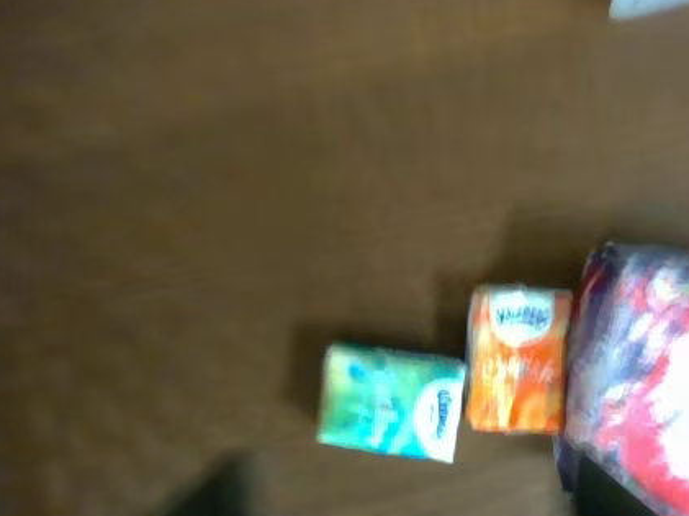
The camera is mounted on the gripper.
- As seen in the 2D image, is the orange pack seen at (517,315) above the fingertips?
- Yes.
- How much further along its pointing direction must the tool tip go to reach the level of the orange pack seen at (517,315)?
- Something like 17.6 cm.
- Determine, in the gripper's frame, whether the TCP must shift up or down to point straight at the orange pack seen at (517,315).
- It's down in the gripper's frame.
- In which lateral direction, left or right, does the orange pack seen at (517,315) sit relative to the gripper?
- My answer: right.
